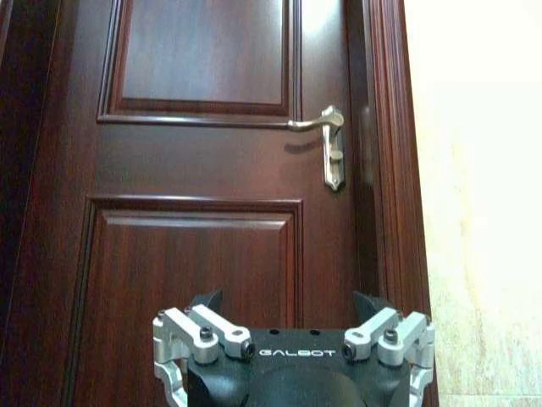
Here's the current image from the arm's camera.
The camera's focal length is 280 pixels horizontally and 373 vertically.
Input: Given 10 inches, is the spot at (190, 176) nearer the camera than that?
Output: no
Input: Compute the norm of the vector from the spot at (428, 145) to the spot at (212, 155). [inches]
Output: Looks like 16.3 inches.
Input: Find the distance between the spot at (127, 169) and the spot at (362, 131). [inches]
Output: Around 18.8 inches.
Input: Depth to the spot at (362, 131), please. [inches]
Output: Around 21.6 inches.
